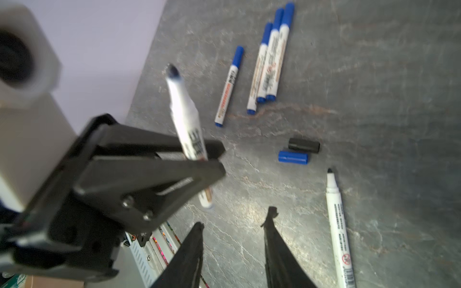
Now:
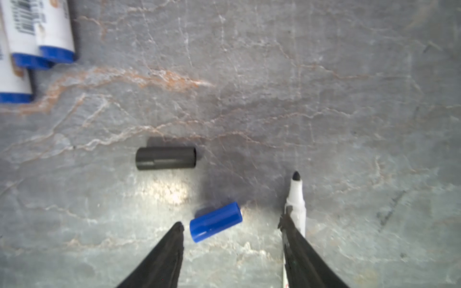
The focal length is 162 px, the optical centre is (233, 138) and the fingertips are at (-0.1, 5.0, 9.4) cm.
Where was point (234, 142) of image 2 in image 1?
[347, 146]
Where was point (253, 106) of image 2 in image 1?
[364, 126]
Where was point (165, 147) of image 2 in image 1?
[303, 139]
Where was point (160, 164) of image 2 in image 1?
[300, 146]
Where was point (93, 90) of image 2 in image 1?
[277, 112]
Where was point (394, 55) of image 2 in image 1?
out of view
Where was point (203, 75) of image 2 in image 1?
[333, 107]
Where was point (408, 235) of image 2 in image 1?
out of view
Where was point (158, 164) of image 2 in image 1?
[299, 146]
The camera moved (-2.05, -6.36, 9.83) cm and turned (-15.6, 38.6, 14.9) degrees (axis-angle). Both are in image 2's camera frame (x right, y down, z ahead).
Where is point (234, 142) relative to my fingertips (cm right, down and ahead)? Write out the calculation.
Match in image 1: (347, 146)
Lens distortion: small
Without the rotation = (347, 146) rotated by (15.6, -38.6, -14.9) degrees = (218, 90)
Disparity in y = 90 - 142 = -52 px
Pixels from centre = 90 - 138 = -48 px
Depth = (focal length * move down - pixels from centre * move ahead) / disparity = (162 * (-6.36) - (-48) * 9.83) / (-52) = (-1030.32 - (-471.84)) / (-52) = -558.48 / (-52) = 10.7 cm
Right of the camera = (x - centre x) * depth / focal length = (234 - 233) * 10.7 / 162 = 0.1 cm
Down from the camera = (y - centre y) * depth / focal length = (142 - 138) * 10.7 / 162 = 0.3 cm
From the fingertips = (right, down, depth) - fingertips = (0.1, 0.3, 10.7) - (-0.1, 5.0, 9.4) = (0.2, -4.7, 1.3) cm
Between the fingers? no
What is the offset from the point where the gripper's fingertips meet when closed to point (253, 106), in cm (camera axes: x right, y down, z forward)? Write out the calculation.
Match in image 1: (364, 126)
Lens distortion: small
Without the rotation = (364, 126) rotated by (15.6, -38.6, -14.9) degrees = (227, 71)
Disparity in y = 71 - 106 = -35 px
Pixels from centre = 71 - 138 = -67 px
Depth = (focal length * move down - pixels from centre * move ahead) / disparity = (162 * (-6.36) - (-67) * 9.83) / (-35) = (-1030.32 - (-658.61)) / (-35) = -371.71 / (-35) = 10.6 cm
Right of the camera = (x - centre x) * depth / focal length = (253 - 233) * 10.6 / 162 = 1.3 cm
Down from the camera = (y - centre y) * depth / focal length = (106 - 138) * 10.6 / 162 = -2.1 cm
From the fingertips = (right, down, depth) - fingertips = (1.3, -2.1, 10.6) - (-0.1, 5.0, 9.4) = (1.4, -7.1, 1.2) cm
Between the fingers? no
